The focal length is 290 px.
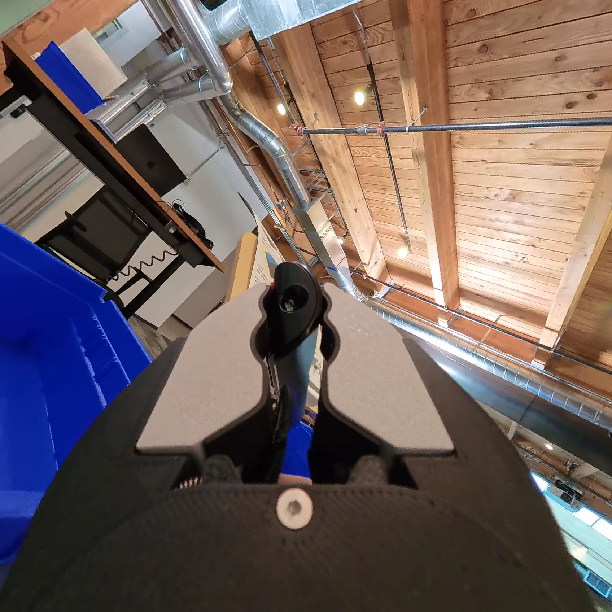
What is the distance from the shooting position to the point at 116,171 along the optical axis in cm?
132.9

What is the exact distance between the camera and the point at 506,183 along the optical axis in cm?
268.0

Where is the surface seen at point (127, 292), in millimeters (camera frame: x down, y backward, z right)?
(-181, -3983, -2528)

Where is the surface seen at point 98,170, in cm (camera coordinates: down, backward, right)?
(-59.9, -126.5, -93.2)

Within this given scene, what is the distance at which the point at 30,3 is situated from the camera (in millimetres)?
3757

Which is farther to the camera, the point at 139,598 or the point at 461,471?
the point at 461,471

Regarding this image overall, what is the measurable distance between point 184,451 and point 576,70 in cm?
287.6

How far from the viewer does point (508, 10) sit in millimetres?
1864

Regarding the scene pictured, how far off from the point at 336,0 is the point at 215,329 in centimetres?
225.7

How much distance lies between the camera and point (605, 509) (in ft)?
15.845

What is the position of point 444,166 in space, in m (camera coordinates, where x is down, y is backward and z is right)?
(-1.300, -2.804, 1.278)

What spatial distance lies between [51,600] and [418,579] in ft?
0.167

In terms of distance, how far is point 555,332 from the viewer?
3.160m

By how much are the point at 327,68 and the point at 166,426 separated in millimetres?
3765

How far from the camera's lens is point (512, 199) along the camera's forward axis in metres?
2.757

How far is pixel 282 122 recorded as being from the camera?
160.30 inches

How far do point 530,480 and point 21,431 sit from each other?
332 millimetres

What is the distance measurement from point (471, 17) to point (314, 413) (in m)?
2.698

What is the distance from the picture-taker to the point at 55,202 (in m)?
3.255
